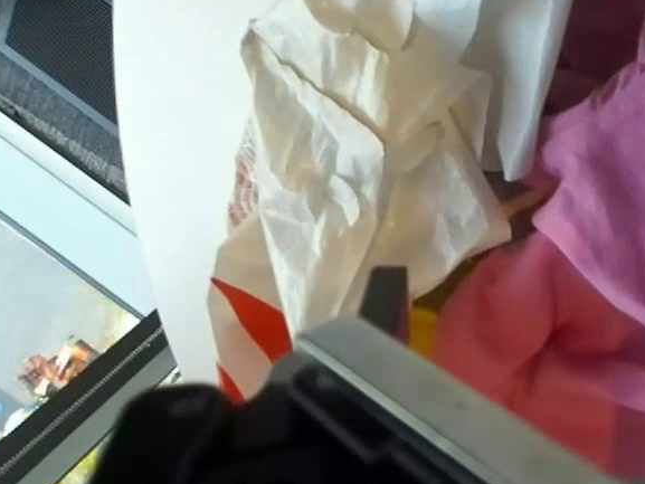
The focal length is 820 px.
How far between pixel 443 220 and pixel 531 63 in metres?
0.071

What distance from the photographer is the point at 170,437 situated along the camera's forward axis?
0.336 ft

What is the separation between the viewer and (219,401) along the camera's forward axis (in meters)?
0.110

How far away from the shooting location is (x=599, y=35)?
0.853 ft

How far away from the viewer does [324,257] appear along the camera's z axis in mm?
302

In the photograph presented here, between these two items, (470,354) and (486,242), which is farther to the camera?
(470,354)

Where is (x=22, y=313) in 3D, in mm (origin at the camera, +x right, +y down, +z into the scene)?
(-580, 137, 1781)

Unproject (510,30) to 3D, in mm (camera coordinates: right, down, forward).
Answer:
(57, -65, 243)

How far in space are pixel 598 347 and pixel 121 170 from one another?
4.242ft

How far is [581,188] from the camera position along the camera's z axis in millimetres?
246

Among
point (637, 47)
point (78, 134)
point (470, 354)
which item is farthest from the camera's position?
point (78, 134)

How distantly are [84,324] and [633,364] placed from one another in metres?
1.532

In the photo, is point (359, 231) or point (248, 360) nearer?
point (359, 231)

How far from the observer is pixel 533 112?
25.4 cm

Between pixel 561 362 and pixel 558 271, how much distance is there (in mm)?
46

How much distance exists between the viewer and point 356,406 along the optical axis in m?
0.108

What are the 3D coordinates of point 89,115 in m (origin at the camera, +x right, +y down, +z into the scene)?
(-0.391, -0.220, 1.495)

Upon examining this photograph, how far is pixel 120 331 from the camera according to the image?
1.646 meters

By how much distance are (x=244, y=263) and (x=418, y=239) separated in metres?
0.092

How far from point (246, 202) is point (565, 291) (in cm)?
16.7

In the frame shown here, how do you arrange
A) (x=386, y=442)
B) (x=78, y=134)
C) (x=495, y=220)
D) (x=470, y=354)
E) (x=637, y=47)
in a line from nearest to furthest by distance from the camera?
(x=386, y=442), (x=637, y=47), (x=495, y=220), (x=470, y=354), (x=78, y=134)

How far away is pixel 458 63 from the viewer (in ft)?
0.853

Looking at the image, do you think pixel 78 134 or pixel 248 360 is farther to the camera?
pixel 78 134
